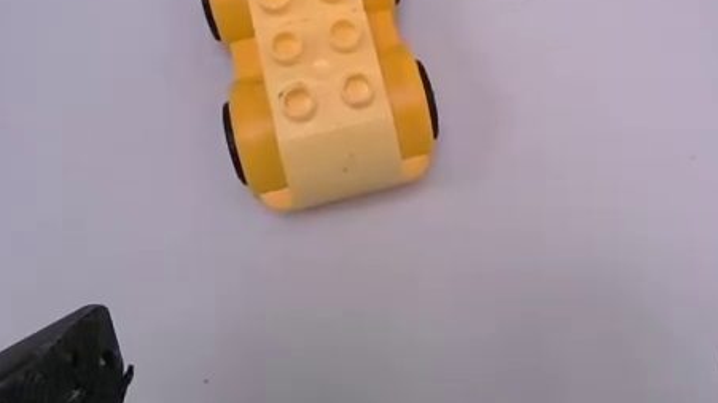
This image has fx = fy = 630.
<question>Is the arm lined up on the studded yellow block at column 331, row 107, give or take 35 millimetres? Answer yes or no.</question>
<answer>Yes.</answer>
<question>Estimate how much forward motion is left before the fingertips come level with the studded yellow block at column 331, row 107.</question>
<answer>8 centimetres.</answer>
